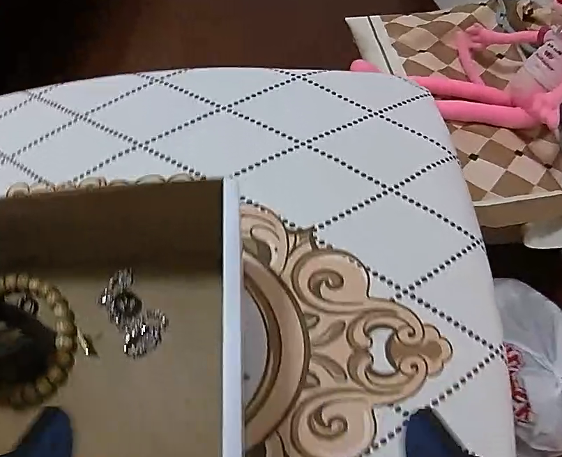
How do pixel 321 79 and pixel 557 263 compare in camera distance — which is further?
pixel 557 263

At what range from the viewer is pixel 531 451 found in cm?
50.3

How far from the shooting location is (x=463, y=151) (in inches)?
23.28

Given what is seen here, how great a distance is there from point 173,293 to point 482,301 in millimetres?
171

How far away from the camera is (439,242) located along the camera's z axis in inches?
9.52

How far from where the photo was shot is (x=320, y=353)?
0.21m

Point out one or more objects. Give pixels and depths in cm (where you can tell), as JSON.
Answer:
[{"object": "patterned table", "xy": [380, 153], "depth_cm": 27.5}, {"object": "open cardboard box", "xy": [164, 425], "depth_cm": 18.2}, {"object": "wooden bead bracelet", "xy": [62, 334]}]

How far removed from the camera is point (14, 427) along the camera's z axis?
0.571 feet

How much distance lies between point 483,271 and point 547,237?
16.57 inches

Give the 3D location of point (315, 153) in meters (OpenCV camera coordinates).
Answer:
(0.022, -0.048, 0.272)

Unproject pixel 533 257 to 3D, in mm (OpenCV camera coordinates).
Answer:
(463, 36, 687)

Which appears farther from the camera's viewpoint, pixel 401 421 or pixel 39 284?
pixel 39 284

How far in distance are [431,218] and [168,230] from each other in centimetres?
15.3

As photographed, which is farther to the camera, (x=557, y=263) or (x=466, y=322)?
(x=557, y=263)

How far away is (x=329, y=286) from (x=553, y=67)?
574 millimetres

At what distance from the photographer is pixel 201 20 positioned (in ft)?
3.69

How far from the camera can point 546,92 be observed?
1.756 feet

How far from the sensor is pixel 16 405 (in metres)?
0.18
